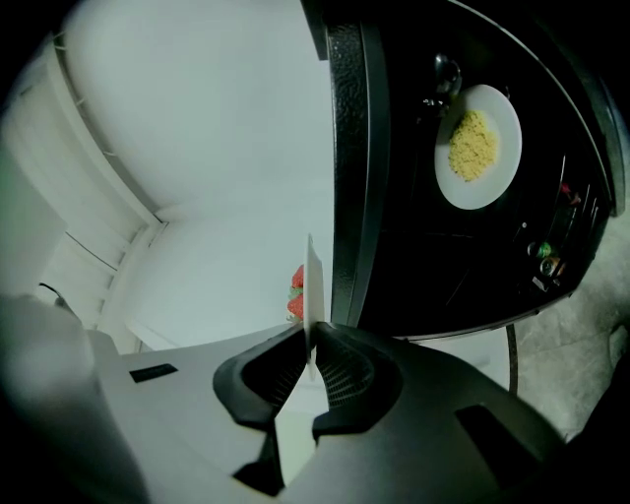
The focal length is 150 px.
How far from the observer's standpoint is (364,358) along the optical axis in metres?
0.058

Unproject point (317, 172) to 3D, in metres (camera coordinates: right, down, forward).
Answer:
(0.018, -0.415, 0.748)

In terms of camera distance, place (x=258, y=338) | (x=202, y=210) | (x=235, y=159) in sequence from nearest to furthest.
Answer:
(x=258, y=338) → (x=235, y=159) → (x=202, y=210)

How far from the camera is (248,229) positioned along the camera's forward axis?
0.904m

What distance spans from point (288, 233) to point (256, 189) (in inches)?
13.90

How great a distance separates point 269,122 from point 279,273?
731mm

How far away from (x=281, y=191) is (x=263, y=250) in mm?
370

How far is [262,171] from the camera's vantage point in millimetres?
755

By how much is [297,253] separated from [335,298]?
0.626 meters

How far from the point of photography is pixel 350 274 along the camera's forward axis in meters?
0.131

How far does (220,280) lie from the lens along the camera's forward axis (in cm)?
73.3

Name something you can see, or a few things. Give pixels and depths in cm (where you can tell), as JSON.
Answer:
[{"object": "fridge", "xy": [354, 198], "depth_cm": 9.8}, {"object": "strawberries", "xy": [296, 294]}]

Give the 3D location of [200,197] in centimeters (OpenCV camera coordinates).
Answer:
(-82.3, -38.0, 89.0)

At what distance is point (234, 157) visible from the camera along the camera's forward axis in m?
0.687

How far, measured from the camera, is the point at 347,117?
72 mm

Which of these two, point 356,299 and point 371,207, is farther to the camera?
point 356,299

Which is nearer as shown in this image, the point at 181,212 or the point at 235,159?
the point at 235,159

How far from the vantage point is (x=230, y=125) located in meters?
0.548
